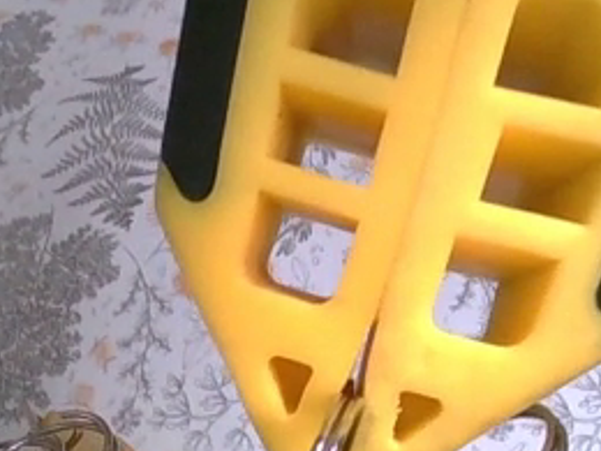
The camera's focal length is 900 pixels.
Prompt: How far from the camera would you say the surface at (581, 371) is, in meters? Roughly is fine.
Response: Roughly 0.09 meters from the viewpoint.

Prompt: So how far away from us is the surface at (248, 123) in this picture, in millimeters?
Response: The camera is 88 millimeters from the surface at (248, 123).

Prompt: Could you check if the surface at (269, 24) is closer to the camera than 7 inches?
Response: Yes

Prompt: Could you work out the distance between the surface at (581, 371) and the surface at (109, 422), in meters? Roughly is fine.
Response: About 0.45 meters.

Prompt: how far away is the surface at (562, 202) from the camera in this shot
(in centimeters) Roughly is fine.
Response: Estimated at 9 centimeters.

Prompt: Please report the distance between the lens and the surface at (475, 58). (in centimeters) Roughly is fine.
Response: Somewhere near 8 centimeters.

